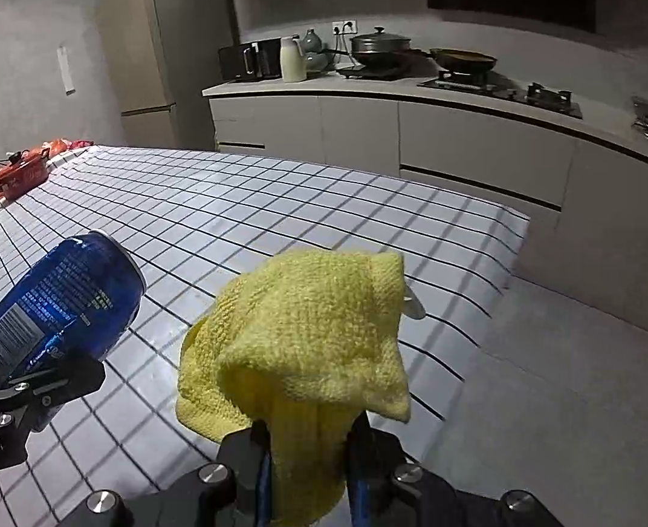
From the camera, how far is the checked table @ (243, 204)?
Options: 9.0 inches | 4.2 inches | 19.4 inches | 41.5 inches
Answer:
19.4 inches
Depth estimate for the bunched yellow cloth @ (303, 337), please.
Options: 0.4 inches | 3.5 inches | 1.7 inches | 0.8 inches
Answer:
3.5 inches
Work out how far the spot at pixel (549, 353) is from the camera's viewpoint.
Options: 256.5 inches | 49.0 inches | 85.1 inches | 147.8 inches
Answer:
49.0 inches
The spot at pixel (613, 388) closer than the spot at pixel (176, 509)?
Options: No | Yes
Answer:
No
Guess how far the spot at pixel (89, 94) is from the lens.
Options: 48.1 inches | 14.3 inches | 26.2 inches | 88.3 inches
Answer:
88.3 inches
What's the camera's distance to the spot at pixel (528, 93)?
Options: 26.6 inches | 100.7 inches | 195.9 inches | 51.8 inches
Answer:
51.8 inches
